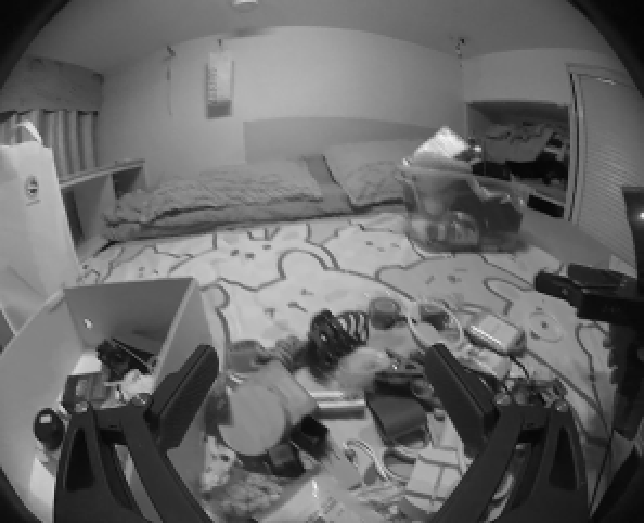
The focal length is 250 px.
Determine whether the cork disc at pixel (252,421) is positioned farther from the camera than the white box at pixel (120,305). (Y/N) N
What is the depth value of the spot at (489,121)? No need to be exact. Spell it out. one thousand one hundred eighty millimetres
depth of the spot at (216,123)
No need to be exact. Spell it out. nine hundred seventy-three millimetres
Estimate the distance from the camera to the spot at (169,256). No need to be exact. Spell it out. five hundred seventy-one millimetres
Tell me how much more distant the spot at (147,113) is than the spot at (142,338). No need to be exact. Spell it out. five hundred sixty-eight millimetres
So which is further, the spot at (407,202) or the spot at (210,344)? the spot at (407,202)
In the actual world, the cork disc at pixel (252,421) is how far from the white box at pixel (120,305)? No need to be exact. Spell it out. two hundred forty-six millimetres
